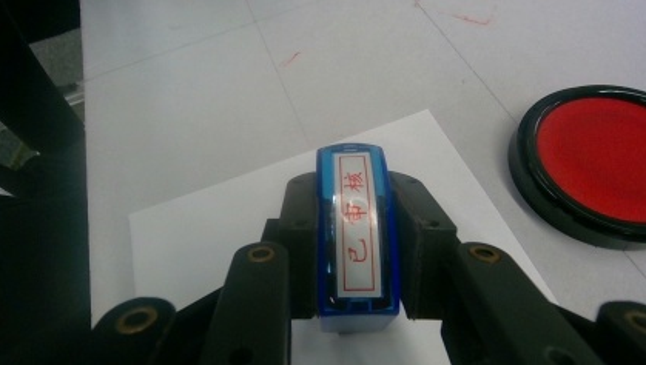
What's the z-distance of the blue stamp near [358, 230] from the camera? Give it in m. Roughly 0.086 m from the viewpoint.
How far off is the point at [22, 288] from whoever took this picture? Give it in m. The point at [22, 288] sits about 0.145 m away.
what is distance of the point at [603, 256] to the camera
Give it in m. It's 0.125 m away.
